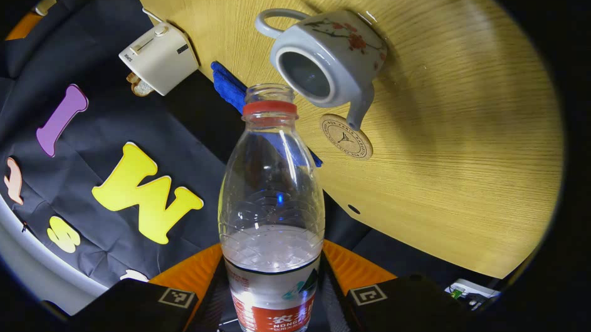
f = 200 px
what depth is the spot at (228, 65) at About 13 inches
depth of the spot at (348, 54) About 4 inches
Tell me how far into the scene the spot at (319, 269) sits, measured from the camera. About 4 inches
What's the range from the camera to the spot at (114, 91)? About 16 inches
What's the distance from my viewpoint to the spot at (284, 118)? About 4 inches
